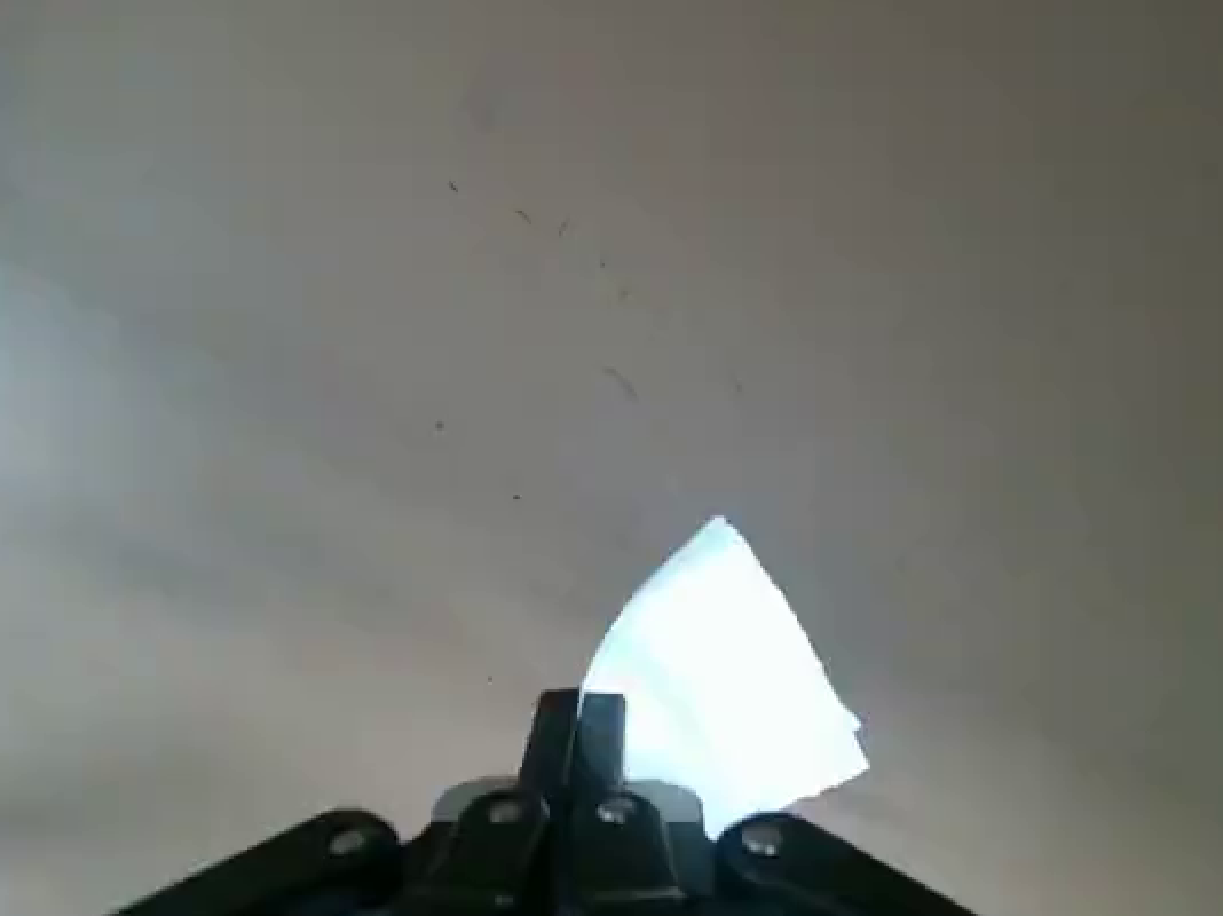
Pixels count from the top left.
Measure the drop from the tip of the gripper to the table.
about 0.308m
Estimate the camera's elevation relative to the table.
about 0.439m
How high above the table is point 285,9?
about 0.000m
